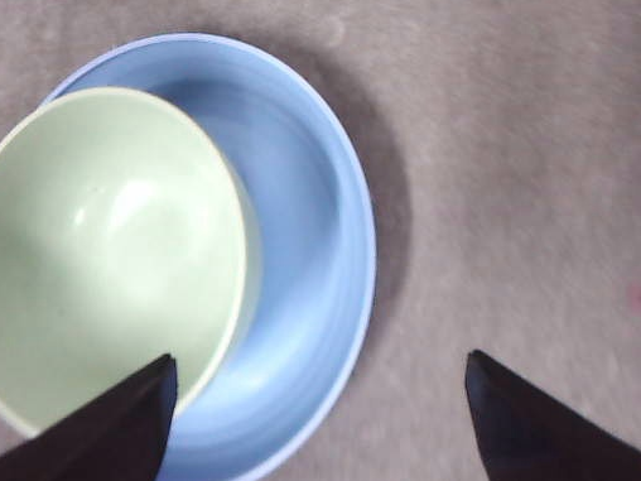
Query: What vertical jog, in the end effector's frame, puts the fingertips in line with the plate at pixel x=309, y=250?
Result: down by 25 millimetres
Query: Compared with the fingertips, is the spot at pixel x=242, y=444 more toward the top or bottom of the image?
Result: bottom
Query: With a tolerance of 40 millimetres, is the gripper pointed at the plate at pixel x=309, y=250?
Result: yes
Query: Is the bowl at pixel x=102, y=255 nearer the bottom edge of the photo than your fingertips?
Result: no
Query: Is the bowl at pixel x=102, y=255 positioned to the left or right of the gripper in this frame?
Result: left
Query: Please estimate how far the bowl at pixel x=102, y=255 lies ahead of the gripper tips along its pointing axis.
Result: 159 millimetres
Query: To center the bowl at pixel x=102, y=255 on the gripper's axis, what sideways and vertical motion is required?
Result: left by 109 millimetres, down by 41 millimetres
